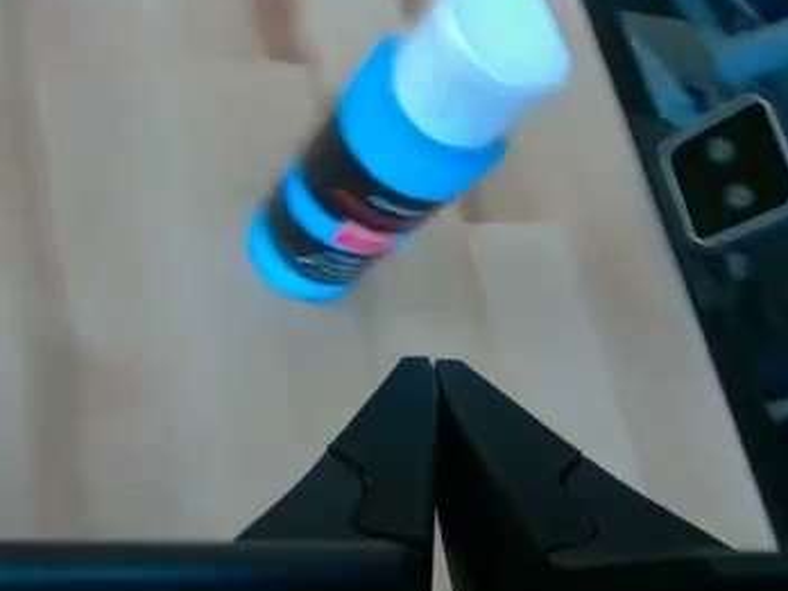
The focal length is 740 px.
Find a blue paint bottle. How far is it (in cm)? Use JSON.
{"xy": [454, 78], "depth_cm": 13.0}
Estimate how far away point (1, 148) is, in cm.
18.5
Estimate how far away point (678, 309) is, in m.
0.272
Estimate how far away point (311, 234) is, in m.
0.175
